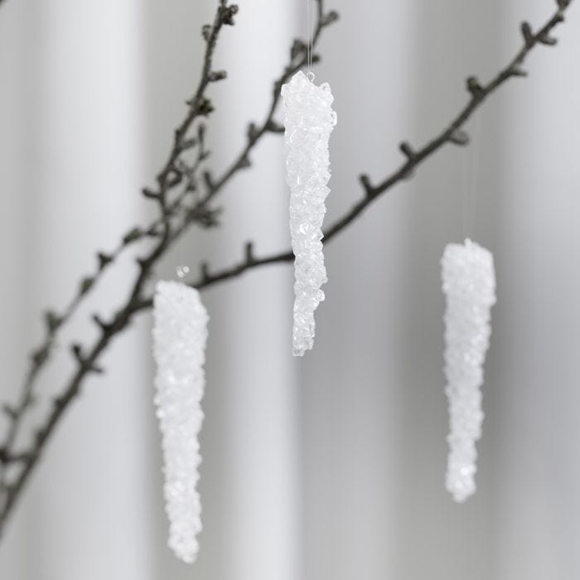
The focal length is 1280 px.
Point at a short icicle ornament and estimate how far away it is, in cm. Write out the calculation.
Location: (306, 193)
Edge pixels: (302, 355), (309, 74)
Size in the image = √((309 - 302)² + (355 - 74)²) = 281 px
Actual size ≈ 11.8 cm
Depth = focal length × actual size / size in the image = 1280 × 11.8 / 281 = 53.8 cm
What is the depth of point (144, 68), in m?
0.760
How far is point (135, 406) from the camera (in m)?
0.777
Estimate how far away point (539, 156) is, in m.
0.803
